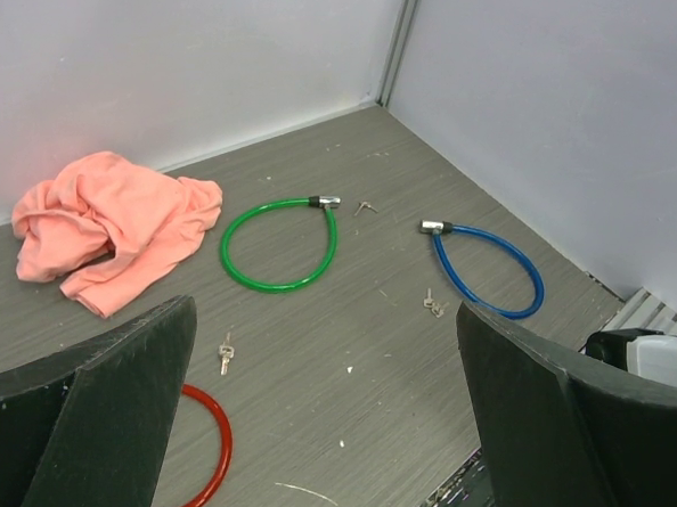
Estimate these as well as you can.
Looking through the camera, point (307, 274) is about 75.0cm away.
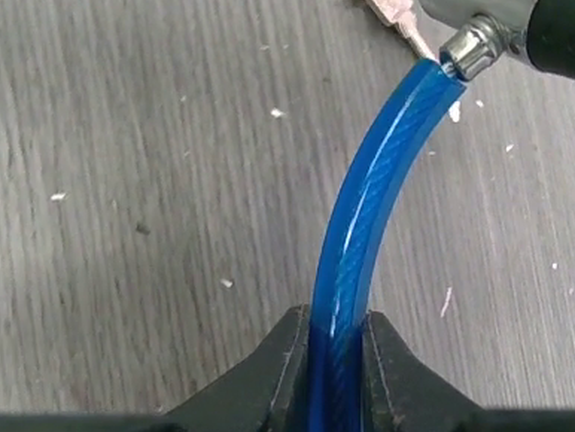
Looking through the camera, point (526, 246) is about 19.5cm away.
